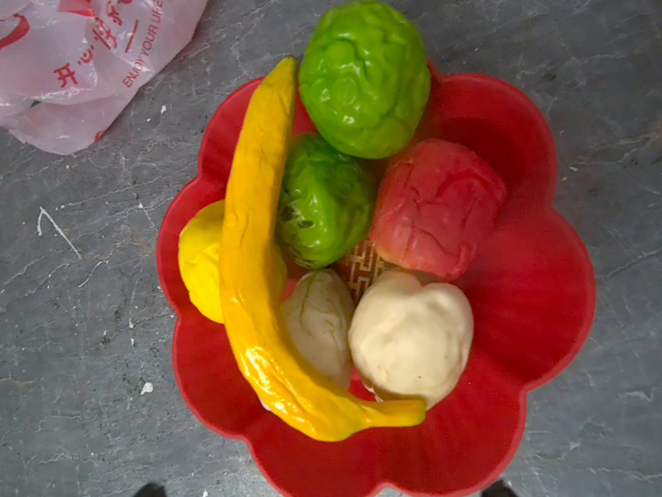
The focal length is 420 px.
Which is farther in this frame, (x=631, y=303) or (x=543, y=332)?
(x=631, y=303)

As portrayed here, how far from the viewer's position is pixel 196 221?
247 mm

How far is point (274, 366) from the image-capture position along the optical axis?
0.199m

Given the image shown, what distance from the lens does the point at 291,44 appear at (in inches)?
12.82

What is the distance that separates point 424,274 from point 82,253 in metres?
0.309

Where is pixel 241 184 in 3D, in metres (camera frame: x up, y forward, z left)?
(0.029, 0.208, 0.045)

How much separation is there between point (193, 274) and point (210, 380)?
7.2 centimetres

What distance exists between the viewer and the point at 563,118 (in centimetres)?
25.9

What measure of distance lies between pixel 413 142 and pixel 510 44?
0.333ft

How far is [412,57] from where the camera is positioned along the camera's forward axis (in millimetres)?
202

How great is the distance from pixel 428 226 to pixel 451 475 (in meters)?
0.124

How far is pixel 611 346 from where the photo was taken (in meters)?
0.238

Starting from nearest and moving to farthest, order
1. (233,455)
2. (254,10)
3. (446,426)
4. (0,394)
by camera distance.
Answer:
1. (446,426)
2. (233,455)
3. (254,10)
4. (0,394)

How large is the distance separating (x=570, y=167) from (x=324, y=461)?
22.2 cm

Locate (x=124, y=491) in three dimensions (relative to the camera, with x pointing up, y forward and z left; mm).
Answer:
(-187, 334, 170)

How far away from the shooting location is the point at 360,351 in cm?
22.1

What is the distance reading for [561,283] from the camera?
0.211 m

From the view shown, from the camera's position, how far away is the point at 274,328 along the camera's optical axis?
0.659 feet

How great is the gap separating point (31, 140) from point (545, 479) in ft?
1.450

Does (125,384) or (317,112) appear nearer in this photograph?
(317,112)

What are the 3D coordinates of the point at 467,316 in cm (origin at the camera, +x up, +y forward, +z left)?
(-3.3, 21.4, -7.0)

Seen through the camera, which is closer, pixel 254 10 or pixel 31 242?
pixel 254 10

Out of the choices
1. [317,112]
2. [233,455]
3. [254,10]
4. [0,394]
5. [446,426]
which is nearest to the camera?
[317,112]
